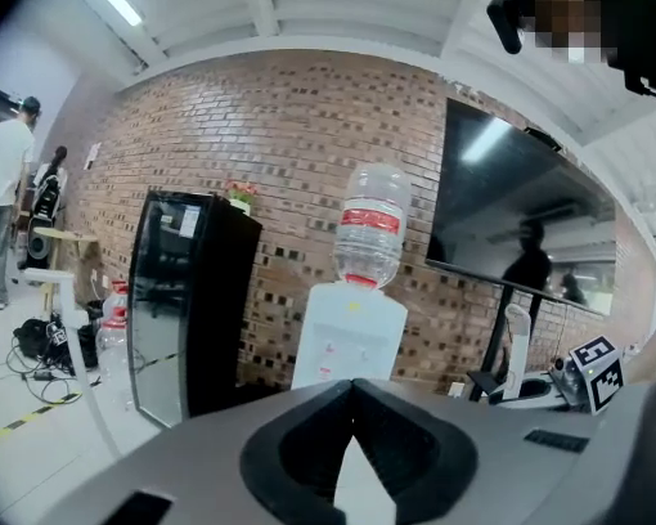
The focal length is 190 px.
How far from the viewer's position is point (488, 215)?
0.554m

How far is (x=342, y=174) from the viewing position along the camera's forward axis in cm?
103.6

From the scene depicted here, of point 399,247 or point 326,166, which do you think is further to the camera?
point 326,166

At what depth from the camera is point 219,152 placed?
1.134 m

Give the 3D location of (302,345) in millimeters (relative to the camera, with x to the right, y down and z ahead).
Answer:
(-85, 265, 591)

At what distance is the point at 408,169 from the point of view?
1001 mm

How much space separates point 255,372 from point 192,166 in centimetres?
138.6

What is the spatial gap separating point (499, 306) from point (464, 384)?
24.00 inches

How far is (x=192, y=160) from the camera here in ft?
3.793

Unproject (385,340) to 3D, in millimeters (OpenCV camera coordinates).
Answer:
(177, 245, 557)

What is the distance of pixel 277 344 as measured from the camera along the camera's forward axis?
102.6 cm

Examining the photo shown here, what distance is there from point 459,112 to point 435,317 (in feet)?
3.296

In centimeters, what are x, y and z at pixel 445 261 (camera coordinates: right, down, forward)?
(38.9, -0.8, 57.1)

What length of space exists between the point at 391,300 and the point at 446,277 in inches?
21.19

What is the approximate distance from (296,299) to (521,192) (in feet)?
3.816

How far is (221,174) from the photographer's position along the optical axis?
1.119 metres

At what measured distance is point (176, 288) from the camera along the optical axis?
626 millimetres

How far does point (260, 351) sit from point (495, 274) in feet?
3.968

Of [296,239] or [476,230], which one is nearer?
[476,230]

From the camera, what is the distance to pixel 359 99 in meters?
1.059

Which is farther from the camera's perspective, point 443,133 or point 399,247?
point 443,133

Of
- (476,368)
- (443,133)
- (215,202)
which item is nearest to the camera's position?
(215,202)

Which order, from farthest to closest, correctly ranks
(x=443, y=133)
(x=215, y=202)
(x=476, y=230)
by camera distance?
(x=443, y=133)
(x=215, y=202)
(x=476, y=230)
